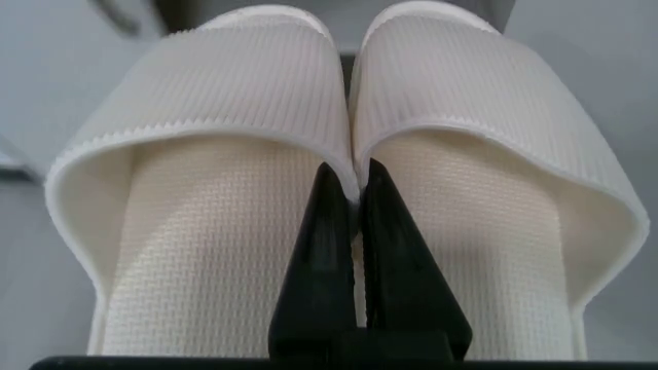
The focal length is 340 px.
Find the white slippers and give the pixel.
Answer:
(238, 154)

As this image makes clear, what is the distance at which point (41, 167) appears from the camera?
39.6cm
